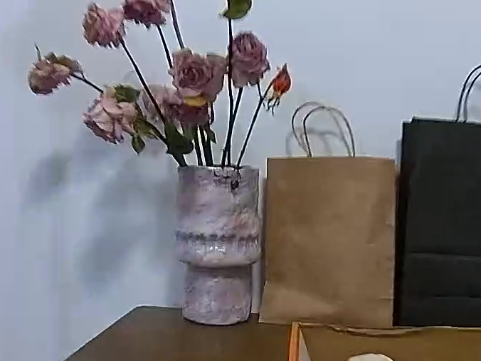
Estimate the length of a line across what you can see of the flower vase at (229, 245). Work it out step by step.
True size ~ 12.6 cm
Edge pixels: (176, 245), (259, 245)
Apparent size = 259 - 176 = 83 px
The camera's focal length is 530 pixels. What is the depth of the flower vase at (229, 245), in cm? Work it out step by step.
Depth = focal length * true size / apparent size = 530 * 12.6 / 83 = 80.5 cm
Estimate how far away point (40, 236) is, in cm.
94.9
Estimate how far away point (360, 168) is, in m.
0.82
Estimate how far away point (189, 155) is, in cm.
82.7
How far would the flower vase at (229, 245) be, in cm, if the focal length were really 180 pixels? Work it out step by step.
Depth = focal length * true size / apparent size = 180 * 12.6 / 83 = 27.3 cm
